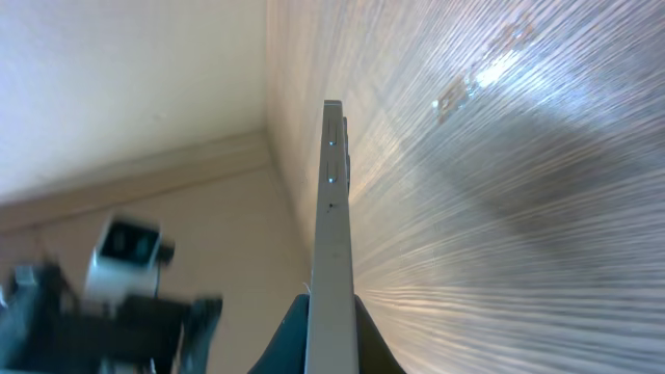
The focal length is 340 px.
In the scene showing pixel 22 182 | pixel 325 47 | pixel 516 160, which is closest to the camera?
pixel 516 160

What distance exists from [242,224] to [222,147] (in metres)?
0.227

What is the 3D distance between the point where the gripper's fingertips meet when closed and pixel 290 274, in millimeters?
802

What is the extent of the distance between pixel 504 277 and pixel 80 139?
33.31 inches

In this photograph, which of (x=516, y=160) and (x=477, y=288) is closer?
(x=516, y=160)

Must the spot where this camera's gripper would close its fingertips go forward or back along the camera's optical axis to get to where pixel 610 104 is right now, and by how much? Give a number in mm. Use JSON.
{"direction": "forward", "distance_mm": 43}

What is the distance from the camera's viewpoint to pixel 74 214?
808mm

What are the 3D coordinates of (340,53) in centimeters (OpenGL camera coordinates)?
(1.2, 14.4, -36.6)

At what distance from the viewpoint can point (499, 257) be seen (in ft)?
0.739

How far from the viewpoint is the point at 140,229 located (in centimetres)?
29.3

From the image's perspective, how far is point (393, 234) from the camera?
0.372 metres

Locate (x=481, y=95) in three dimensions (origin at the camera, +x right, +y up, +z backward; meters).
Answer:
(0.091, 0.054, -0.201)

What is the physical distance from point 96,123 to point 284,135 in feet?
1.283

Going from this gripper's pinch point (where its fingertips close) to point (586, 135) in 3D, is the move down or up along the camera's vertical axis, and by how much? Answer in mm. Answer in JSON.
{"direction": "up", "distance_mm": 58}

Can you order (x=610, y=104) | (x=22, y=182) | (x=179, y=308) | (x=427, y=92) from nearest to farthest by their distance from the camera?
(x=610, y=104), (x=427, y=92), (x=179, y=308), (x=22, y=182)

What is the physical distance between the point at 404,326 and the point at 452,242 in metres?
0.193

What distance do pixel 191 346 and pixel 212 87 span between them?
615 millimetres

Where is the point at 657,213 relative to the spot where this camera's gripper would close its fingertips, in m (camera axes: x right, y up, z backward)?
(0.132, 0.024, -0.039)

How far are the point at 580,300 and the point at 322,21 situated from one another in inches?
14.00

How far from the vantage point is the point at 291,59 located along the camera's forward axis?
543 mm

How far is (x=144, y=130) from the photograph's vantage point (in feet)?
2.553

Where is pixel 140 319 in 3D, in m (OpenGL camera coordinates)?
(-0.144, -0.102, -0.254)

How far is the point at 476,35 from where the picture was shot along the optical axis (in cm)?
19.2

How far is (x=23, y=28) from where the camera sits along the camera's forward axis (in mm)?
470

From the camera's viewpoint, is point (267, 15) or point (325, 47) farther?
point (267, 15)

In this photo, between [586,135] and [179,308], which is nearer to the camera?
[586,135]

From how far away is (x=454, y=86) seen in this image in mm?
219
